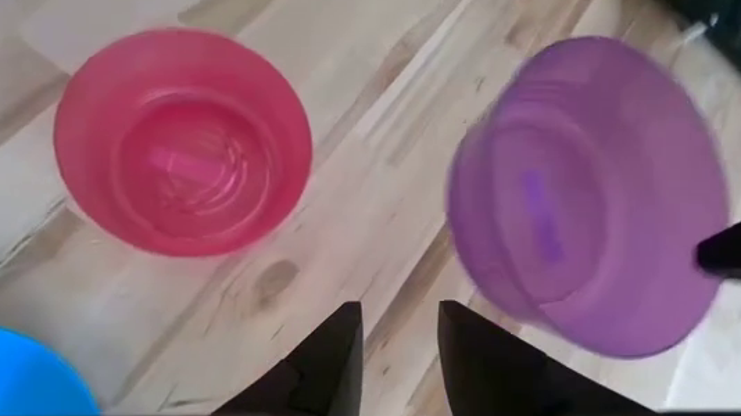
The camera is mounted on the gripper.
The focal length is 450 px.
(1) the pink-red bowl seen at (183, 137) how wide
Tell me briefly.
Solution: To fit around the pink-red bowl seen at (183, 137), the fingers should spread 12 cm.
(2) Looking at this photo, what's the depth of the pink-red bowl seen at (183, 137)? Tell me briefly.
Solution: The estimated depth of the pink-red bowl seen at (183, 137) from the camera is 26 cm.
